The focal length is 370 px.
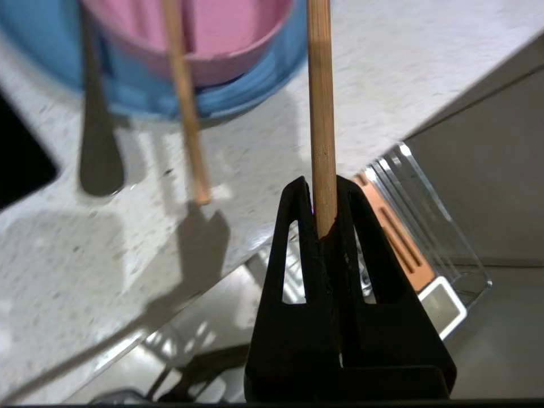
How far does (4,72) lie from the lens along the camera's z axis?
226mm

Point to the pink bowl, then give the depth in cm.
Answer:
(225, 34), 24.5 cm

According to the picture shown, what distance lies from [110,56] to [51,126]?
2.15 inches

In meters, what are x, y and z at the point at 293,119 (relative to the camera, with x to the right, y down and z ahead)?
(0.015, -0.059, 0.259)

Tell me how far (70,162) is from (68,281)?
7.0 cm

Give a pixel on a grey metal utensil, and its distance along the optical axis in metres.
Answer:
(98, 153), 0.185 metres

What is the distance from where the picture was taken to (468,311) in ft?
2.06

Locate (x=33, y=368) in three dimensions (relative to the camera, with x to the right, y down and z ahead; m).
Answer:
(-0.129, 0.089, 0.203)

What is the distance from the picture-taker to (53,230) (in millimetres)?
217

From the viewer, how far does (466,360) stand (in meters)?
0.53

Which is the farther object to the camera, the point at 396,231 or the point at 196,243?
the point at 396,231

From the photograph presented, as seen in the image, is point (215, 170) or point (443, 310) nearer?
point (215, 170)

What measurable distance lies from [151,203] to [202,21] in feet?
0.41

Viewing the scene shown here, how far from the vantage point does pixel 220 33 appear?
24.5 centimetres

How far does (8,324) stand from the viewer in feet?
0.67

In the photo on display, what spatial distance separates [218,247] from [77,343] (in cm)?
9.3

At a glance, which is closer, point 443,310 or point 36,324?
point 36,324

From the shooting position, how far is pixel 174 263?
0.745 ft

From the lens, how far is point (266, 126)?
25.4 centimetres

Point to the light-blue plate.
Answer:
(247, 93)
